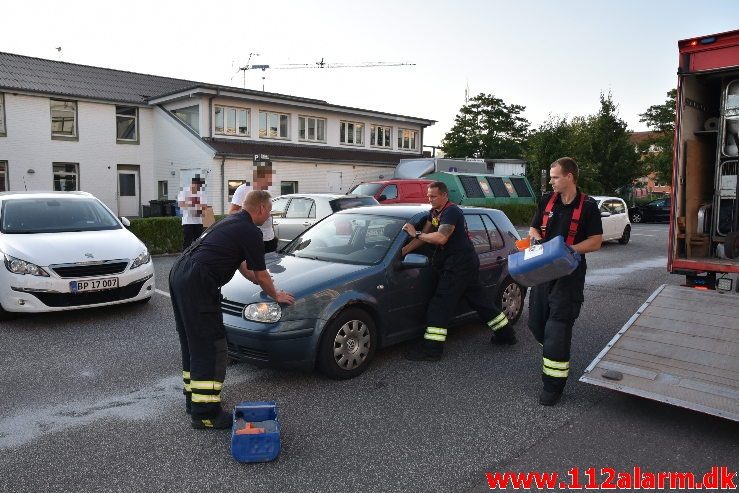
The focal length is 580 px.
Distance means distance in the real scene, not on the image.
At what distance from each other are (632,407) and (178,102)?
25.6m

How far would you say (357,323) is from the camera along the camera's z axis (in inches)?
199

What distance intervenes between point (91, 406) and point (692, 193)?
6.52 metres

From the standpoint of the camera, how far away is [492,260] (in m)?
6.55

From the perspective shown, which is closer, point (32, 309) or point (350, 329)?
point (350, 329)

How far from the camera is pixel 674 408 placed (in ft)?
14.8

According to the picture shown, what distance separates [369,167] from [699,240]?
25.1 metres

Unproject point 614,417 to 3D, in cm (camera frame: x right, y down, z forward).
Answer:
(183, 127, 434)

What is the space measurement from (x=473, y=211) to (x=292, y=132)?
23378 millimetres

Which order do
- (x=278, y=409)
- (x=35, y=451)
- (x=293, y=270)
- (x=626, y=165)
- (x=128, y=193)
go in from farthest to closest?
(x=626, y=165) > (x=128, y=193) > (x=293, y=270) > (x=278, y=409) > (x=35, y=451)

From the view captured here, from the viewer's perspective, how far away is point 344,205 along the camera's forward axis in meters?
12.0

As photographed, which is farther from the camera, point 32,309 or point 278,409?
point 32,309

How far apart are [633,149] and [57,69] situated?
102 ft

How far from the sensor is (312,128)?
29938 mm

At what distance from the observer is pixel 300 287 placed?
487 centimetres

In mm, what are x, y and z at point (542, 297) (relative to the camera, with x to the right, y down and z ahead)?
(1404, 414, 4719)

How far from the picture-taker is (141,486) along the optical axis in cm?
327

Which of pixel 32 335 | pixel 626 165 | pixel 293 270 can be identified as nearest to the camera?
pixel 293 270

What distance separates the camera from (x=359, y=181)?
30422mm

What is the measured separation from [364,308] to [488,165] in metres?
26.1

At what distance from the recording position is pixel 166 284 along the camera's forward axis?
952 cm

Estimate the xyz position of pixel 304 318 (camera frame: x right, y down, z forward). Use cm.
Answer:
(-53, 58, 471)
